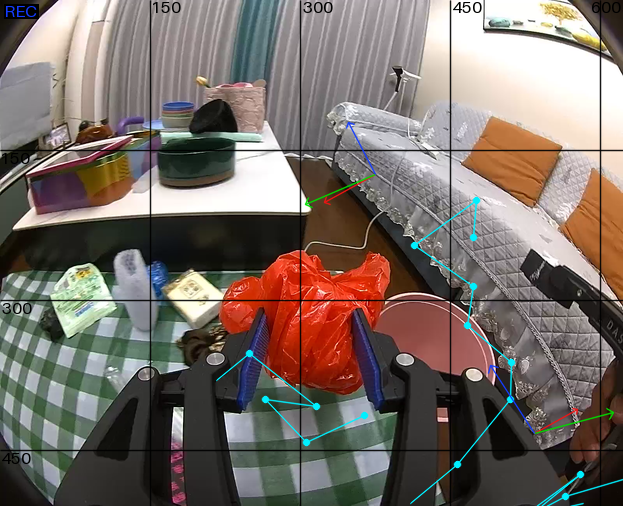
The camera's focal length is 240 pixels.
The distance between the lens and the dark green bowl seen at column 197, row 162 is 31.3 cm.
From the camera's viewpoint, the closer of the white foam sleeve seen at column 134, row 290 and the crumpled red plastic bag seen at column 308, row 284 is the crumpled red plastic bag.
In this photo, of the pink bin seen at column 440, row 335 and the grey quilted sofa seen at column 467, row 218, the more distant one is the grey quilted sofa.
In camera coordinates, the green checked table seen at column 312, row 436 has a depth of 17.8 cm.
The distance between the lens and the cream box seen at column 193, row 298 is 25.9 cm.
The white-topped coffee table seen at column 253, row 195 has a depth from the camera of 33.6 cm.
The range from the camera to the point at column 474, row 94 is 114.0 cm.
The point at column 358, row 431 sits 18.6 cm from the camera.
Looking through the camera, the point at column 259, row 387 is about 21.3 cm away.
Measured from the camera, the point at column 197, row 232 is 29.3 cm away.
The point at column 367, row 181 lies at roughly 118.6 cm from the camera.
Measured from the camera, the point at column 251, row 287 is 12.1 cm away.
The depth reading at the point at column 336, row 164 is 164.7 cm.
